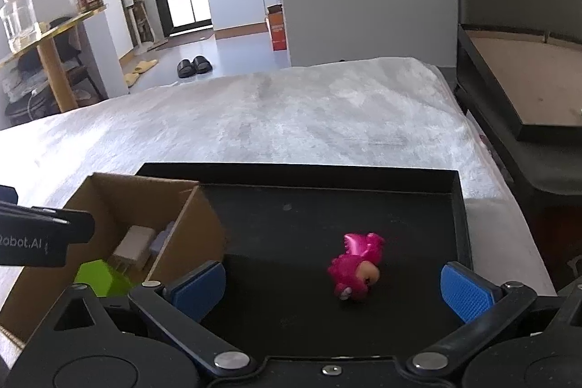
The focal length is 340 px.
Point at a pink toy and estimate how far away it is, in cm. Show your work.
Position in the image: (354, 271)
Edge pixels: (331, 262), (378, 270)
Size in the image = √((378 - 331)² + (270 - 262)²) = 48 px
Real size ≈ 4.2 cm
Distance = focal length × real size / size in the image = 340 × 4.2 / 48 = 29.8 cm
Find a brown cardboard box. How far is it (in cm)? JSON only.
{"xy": [120, 203], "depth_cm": 31.3}
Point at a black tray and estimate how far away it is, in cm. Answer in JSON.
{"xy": [286, 218], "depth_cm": 36.6}
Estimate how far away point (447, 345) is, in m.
0.061
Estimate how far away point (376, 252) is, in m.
0.292
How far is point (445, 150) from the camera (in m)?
0.441
